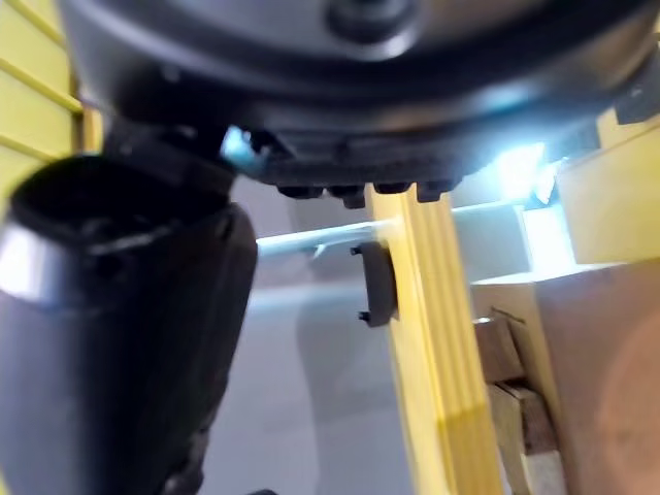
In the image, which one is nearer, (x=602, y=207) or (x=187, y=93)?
(x=187, y=93)

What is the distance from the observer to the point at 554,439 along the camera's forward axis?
1.427ft

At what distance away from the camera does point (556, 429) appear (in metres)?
0.43

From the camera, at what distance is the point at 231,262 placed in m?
0.06

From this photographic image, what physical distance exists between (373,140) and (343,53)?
0.02 meters

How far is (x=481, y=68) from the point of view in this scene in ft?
0.15

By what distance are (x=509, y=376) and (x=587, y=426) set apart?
0.11m

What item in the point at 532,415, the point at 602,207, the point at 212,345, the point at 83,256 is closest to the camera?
the point at 83,256

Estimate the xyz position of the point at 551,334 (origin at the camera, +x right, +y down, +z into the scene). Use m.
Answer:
(0.309, 0.115, 0.444)

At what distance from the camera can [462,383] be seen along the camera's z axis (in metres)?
0.27

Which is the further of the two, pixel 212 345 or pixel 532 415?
pixel 532 415

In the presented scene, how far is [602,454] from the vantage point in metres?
0.43

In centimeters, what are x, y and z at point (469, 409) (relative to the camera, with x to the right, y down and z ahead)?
(11.6, 13.4, 26.8)

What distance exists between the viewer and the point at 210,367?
0.06m

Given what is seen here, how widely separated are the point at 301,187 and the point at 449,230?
21.7 centimetres

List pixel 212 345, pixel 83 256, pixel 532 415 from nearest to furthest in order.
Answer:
pixel 83 256 < pixel 212 345 < pixel 532 415

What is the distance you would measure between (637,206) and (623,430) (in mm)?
420

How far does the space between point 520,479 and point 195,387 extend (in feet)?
1.88

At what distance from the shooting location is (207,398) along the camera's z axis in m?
0.06

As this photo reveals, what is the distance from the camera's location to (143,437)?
0.05 meters

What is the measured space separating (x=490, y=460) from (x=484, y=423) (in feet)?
0.10

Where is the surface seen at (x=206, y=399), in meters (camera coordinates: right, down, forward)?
(-0.026, 0.030, 0.064)

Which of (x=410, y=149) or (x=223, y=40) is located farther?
(x=410, y=149)
